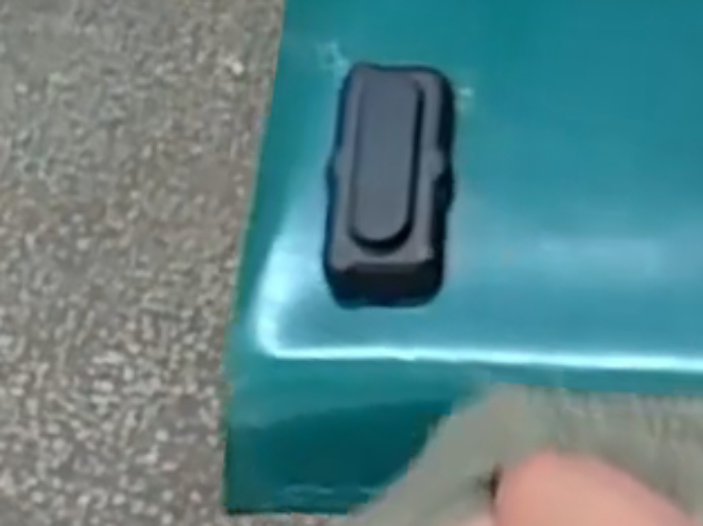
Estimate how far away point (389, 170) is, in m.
0.596
